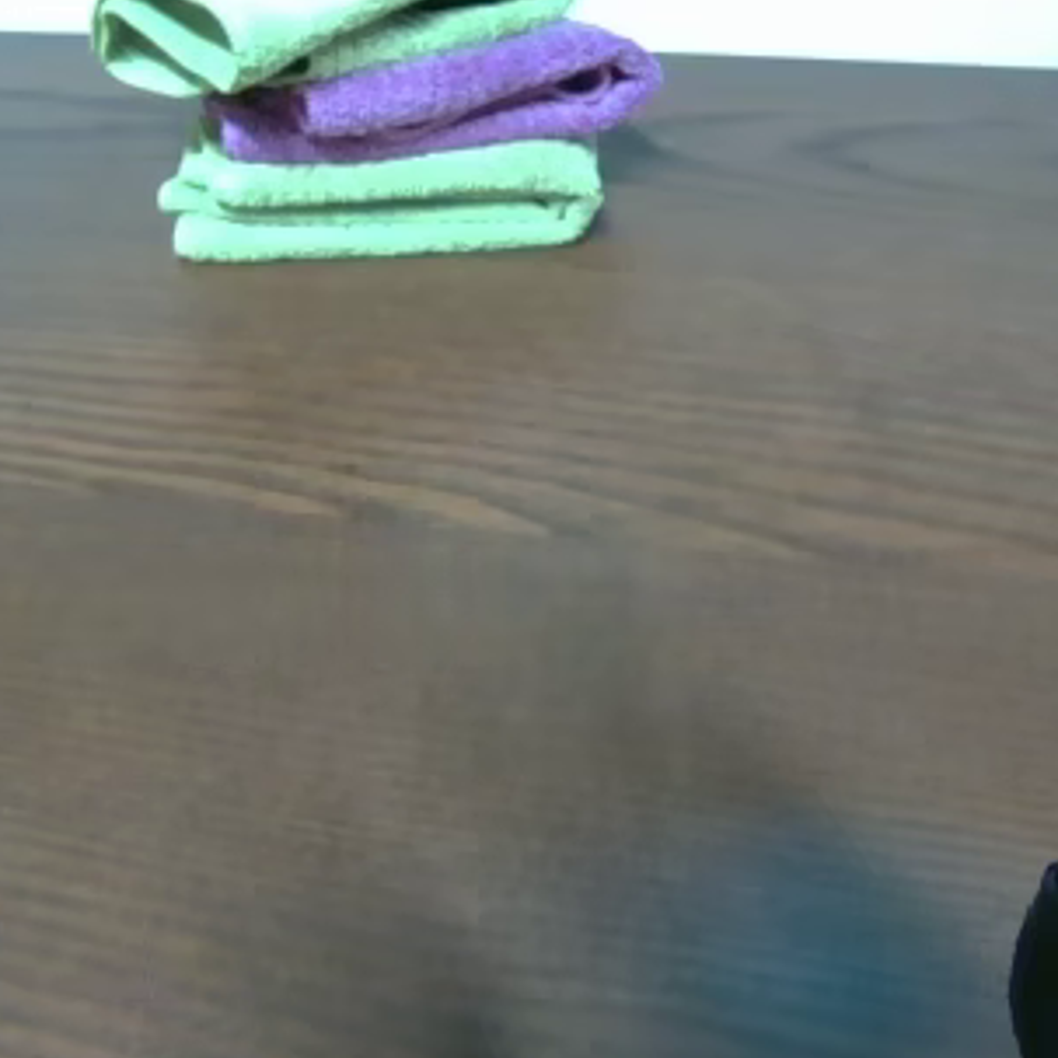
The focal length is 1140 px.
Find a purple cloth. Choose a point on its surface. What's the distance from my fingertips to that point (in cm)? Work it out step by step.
Where the fingertips would meet: pixel (475, 912), depth: about 9.5 cm
Purple cloth: pixel (553, 85), depth: about 41.7 cm
Forward = object depth - fingertip depth = 41.7 - 9.5 = 32.2 cm
Right of the fingertips: about 2.6 cm
Down from the fingertips: about -19.1 cm
Total distance = sqrt(forward^2 + right^2 + down^2) = sqrt(32.2^2 + 2.6^2 + (-19.1)^2) = 37.5 cm
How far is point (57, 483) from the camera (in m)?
0.34
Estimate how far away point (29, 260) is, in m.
0.44
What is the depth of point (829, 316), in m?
0.40
